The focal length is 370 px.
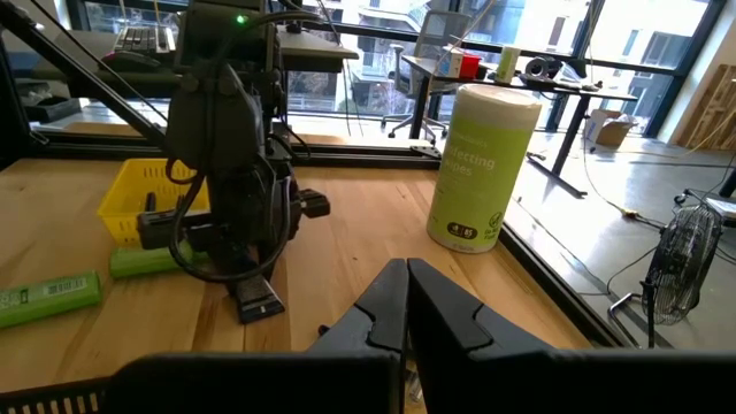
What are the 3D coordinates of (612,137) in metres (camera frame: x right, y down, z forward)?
(2.507, -0.735, 3.899)

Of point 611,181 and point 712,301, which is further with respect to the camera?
point 611,181

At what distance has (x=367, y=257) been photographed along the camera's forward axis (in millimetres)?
487

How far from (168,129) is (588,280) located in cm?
213.8

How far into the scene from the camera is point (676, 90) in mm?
4329

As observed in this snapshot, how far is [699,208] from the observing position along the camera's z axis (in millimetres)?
1581

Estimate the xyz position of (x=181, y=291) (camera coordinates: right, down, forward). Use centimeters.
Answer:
(-20.3, 8.9, 38.8)

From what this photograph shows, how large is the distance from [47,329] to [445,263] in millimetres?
423

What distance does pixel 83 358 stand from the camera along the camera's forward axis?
0.308 metres

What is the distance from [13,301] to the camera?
31.8 centimetres

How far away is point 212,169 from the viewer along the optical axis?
287mm

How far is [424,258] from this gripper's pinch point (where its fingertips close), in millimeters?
400

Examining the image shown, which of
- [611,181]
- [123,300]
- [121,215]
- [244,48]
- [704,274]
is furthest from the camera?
[611,181]

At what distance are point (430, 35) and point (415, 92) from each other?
0.487m

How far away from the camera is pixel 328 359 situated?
3.5 cm

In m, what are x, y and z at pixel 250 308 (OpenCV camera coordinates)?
(-0.124, 0.101, 0.368)

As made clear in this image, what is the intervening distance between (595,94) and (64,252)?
2.952m

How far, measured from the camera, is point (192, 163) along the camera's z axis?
27.4 centimetres

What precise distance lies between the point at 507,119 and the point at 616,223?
8.693 ft

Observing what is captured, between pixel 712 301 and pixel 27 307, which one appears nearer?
pixel 27 307

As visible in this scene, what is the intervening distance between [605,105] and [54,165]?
4578 mm

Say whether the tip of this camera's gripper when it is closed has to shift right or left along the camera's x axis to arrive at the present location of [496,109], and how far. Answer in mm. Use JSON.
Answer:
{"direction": "right", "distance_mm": 129}

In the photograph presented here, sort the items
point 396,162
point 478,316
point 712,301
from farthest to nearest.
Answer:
point 712,301, point 396,162, point 478,316

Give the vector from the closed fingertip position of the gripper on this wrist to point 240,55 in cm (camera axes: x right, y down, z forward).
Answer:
(-12.7, -15.0, 21.2)

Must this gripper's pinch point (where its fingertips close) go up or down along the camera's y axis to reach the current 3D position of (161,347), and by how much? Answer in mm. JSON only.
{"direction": "down", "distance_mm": 106}

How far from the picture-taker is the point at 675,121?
4.341 m
